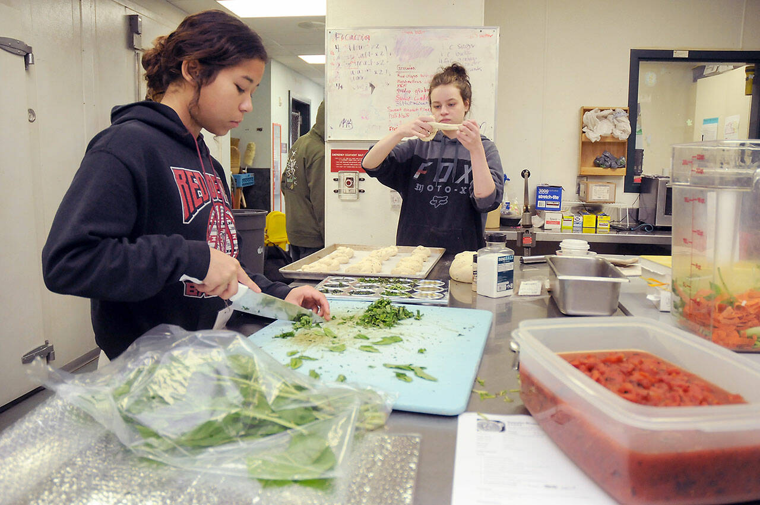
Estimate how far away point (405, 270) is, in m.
2.254
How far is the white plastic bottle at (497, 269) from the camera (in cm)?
193.7
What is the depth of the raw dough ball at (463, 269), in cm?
218.0
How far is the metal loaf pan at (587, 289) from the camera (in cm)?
160.9
